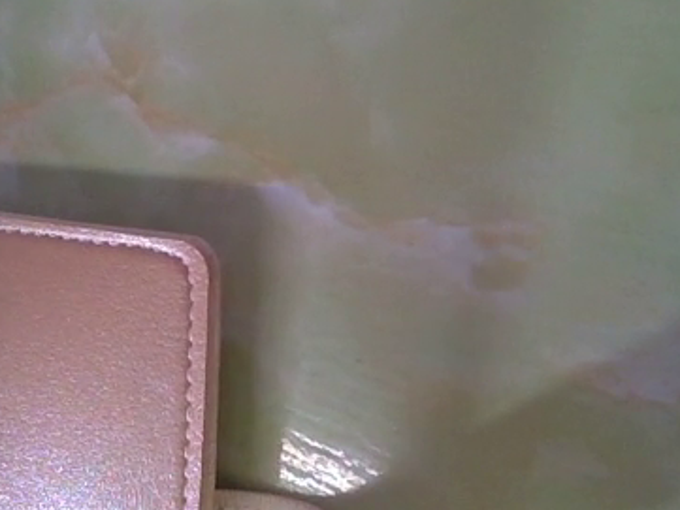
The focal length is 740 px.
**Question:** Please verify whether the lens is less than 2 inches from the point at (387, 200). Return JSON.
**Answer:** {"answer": false}

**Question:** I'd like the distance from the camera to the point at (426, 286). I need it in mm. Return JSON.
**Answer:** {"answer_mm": 102}

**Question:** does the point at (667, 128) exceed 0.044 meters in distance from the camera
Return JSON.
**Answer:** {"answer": true}

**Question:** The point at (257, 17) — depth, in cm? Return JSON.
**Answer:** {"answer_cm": 10.9}

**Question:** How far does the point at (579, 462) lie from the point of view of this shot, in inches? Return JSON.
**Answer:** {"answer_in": 3.8}

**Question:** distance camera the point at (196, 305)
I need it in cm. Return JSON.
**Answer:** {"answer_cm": 10.3}

